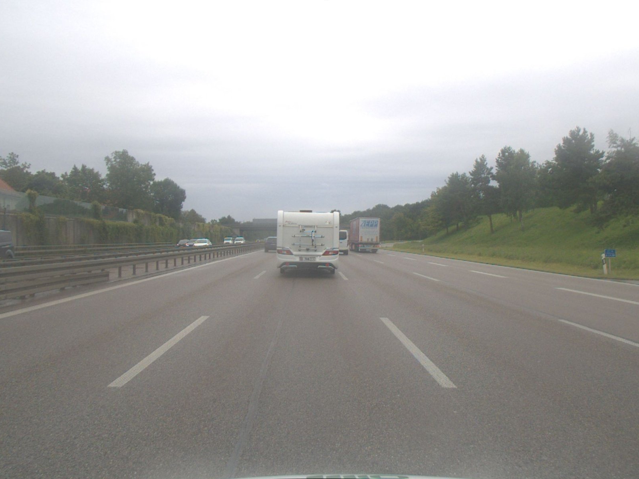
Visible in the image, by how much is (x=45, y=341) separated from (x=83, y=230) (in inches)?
2937

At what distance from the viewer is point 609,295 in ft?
60.4

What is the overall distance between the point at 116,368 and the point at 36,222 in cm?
6293

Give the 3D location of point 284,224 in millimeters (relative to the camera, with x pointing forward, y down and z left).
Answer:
(24005, -539, 1298)

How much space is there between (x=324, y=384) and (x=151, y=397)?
1783 mm

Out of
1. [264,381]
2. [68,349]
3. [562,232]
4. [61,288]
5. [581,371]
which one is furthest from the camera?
[562,232]

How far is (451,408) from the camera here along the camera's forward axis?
5.81 m

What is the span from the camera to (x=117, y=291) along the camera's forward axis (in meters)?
17.5

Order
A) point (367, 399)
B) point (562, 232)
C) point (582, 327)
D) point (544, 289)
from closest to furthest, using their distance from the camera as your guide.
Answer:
point (367, 399) < point (582, 327) < point (544, 289) < point (562, 232)

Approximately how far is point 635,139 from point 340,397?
61.7 m

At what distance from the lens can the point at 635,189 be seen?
46708mm

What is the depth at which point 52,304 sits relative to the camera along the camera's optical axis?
14162 millimetres

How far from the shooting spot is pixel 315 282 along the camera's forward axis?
73.0ft

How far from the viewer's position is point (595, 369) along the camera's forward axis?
7792 millimetres

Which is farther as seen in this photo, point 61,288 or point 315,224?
point 315,224

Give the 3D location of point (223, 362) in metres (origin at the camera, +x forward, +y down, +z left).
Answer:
(7.97, 1.45, 1.19)

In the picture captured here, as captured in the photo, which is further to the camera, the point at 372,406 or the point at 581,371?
the point at 581,371

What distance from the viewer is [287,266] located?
23.9 metres

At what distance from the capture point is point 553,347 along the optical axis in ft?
30.4

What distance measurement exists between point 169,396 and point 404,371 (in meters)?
2.77

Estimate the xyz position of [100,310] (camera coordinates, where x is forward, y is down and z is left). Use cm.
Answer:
(1316, 138, 446)

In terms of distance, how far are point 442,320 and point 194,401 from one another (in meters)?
6.88

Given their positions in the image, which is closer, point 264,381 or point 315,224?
point 264,381
